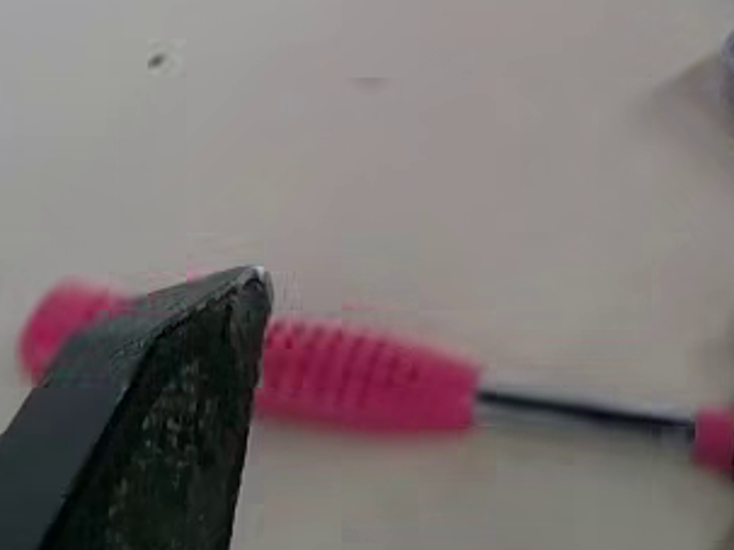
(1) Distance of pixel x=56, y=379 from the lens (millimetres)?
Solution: 75 mm
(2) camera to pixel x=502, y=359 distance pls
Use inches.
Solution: 7.8 in
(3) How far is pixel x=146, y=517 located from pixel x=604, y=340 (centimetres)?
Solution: 14.2 cm
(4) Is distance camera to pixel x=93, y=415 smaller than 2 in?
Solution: no
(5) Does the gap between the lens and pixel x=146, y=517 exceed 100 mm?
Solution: no
